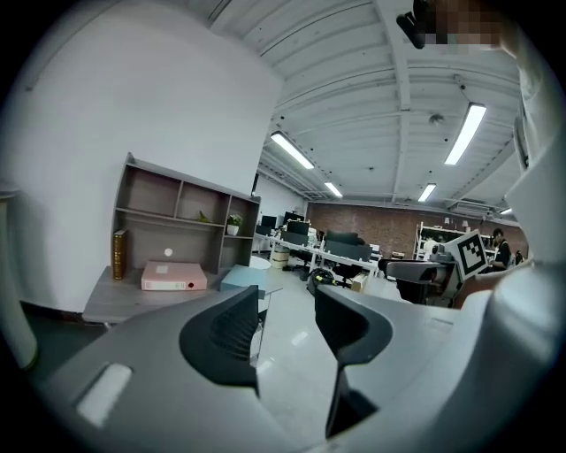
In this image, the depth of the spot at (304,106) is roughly 156.6 cm.
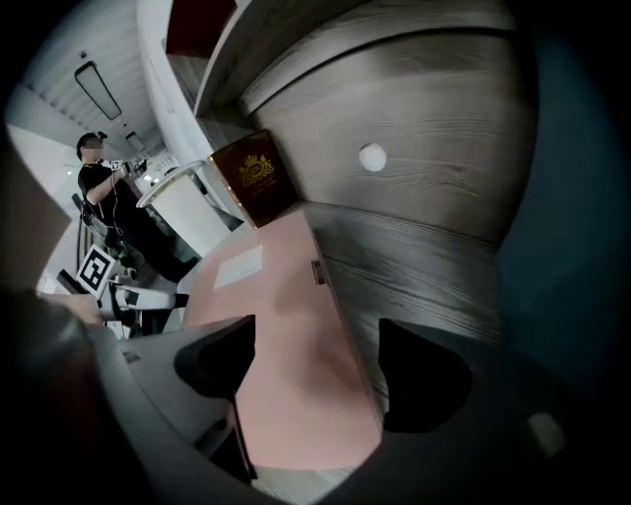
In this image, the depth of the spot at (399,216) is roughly 26.3 cm.
